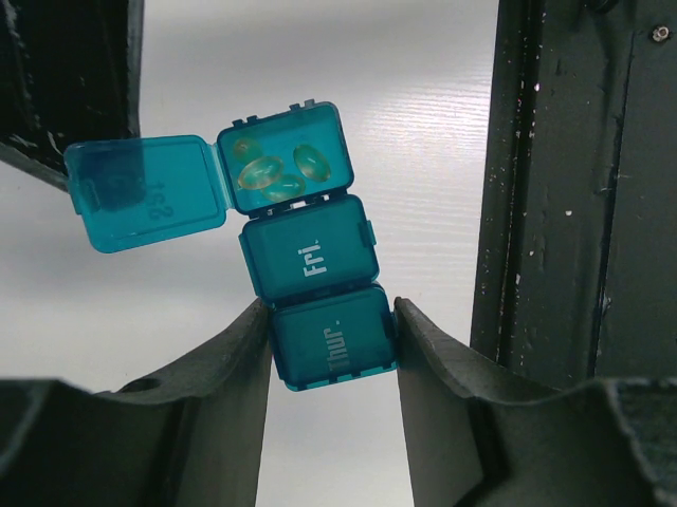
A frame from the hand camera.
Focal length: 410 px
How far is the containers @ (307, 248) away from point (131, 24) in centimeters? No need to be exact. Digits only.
7
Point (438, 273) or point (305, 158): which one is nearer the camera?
point (305, 158)
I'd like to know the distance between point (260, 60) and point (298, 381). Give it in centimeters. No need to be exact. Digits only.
25
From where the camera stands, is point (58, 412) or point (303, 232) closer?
point (58, 412)
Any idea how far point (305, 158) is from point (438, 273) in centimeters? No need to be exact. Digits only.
20
